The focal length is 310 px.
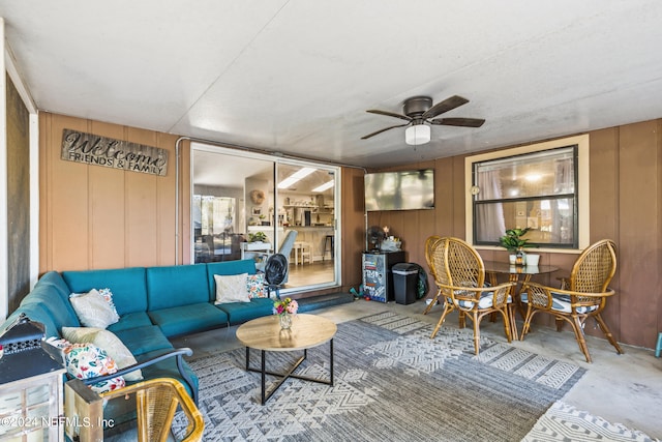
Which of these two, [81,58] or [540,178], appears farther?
[540,178]

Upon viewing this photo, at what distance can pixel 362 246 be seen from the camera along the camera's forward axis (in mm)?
6266

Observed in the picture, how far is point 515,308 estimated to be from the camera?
4.21m

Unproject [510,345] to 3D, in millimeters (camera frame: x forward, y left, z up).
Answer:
(3379, -1962, -1357)

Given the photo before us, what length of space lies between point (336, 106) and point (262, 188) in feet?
7.53

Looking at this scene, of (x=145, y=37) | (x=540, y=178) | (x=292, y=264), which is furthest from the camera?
(x=292, y=264)

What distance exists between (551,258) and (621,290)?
744mm

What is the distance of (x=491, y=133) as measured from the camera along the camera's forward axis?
12.7 feet

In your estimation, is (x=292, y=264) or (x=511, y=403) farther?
(x=292, y=264)

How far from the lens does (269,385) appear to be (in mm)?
2514

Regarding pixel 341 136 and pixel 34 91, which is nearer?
pixel 34 91

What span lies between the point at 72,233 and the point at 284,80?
275cm

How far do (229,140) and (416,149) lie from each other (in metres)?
2.77

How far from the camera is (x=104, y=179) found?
3.43 meters

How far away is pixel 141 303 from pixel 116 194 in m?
1.28

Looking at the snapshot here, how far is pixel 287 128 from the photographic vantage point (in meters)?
3.71

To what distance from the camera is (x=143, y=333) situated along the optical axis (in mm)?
2561

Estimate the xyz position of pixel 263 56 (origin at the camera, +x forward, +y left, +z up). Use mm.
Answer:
(2111, 463, 1124)

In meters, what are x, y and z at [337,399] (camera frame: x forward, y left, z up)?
(2.33, -0.05, -1.34)

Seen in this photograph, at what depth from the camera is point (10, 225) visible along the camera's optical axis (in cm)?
210

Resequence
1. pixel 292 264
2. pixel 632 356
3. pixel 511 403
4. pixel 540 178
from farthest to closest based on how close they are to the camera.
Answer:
pixel 292 264 → pixel 540 178 → pixel 632 356 → pixel 511 403

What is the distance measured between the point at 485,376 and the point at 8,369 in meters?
3.03

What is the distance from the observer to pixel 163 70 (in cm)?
229
